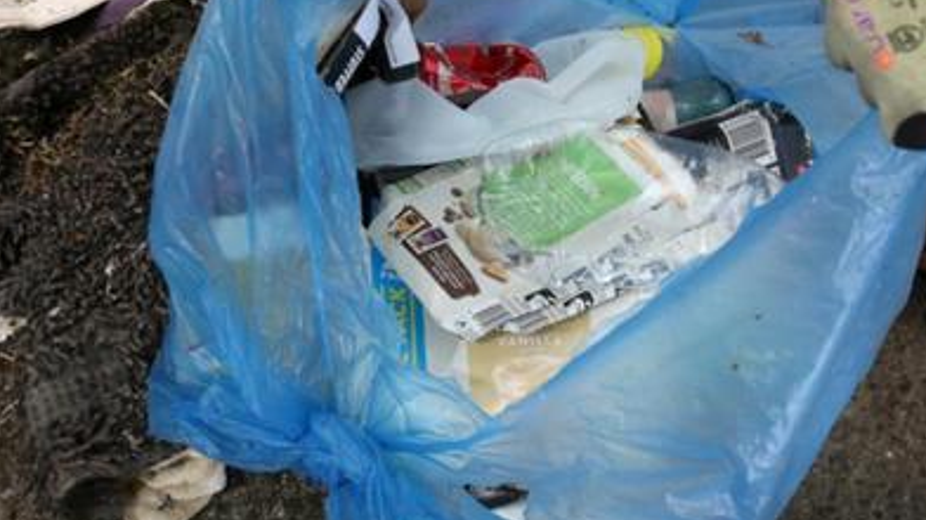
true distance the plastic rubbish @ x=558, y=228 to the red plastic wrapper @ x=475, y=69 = 11.7 centimeters.
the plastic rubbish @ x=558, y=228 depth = 99.6 centimeters.
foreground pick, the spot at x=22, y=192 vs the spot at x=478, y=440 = The spot at x=478, y=440.
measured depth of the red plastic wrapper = 105.0 centimeters.
